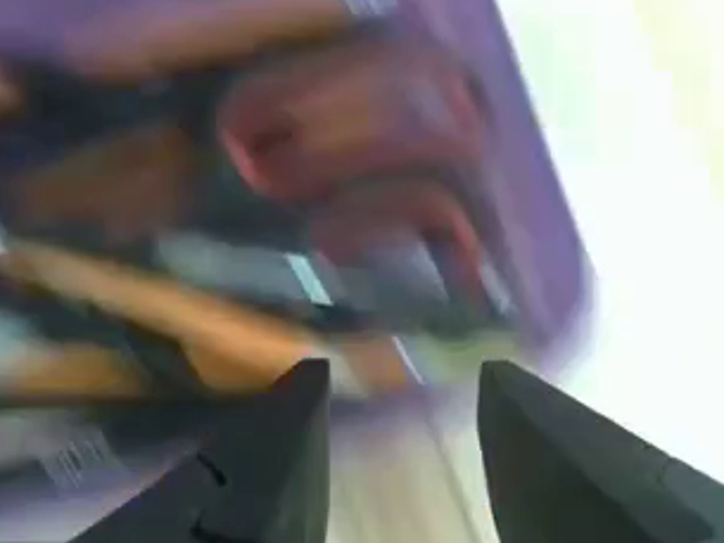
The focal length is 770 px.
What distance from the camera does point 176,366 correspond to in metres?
0.21

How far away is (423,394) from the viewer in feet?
0.69

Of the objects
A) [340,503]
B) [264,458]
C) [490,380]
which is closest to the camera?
[264,458]

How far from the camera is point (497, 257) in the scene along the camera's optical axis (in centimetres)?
21.5

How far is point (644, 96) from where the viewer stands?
22.7cm

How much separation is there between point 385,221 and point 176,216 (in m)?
0.06

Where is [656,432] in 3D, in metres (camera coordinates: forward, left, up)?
(0.208, -0.078, -0.043)

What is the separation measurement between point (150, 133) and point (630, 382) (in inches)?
5.93

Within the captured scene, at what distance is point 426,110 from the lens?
22.1cm

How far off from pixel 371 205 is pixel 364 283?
2.2 cm

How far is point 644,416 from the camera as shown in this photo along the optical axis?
20.9cm

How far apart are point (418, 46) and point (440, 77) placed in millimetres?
12

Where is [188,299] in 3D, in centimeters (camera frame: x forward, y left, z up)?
(21.0, 4.8, -0.8)

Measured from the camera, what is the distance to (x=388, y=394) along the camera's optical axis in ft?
0.69

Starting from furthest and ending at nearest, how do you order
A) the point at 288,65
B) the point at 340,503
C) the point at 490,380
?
the point at 288,65 → the point at 340,503 → the point at 490,380

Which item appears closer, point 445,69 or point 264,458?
point 264,458

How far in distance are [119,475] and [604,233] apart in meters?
0.15

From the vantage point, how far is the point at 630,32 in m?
0.23

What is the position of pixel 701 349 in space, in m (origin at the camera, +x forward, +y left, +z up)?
(0.213, -0.092, -0.021)

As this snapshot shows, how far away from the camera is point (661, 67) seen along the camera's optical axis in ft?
0.75

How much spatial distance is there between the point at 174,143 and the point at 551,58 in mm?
114

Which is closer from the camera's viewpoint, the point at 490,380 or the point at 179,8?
the point at 490,380
